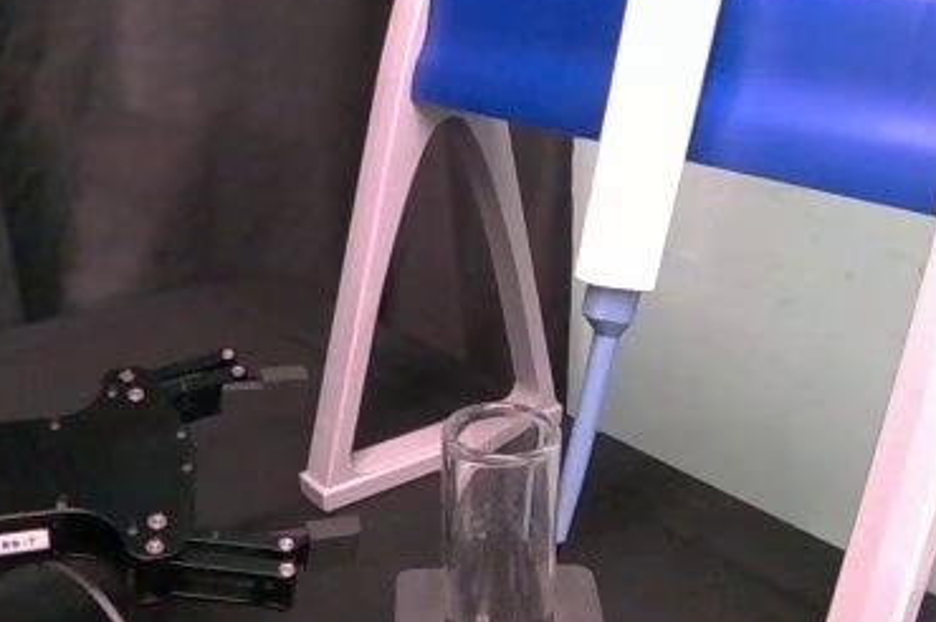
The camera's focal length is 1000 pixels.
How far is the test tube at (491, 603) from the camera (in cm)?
14.9
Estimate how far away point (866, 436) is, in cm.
77.4
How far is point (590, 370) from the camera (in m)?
0.357
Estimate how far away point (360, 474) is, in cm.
52.4
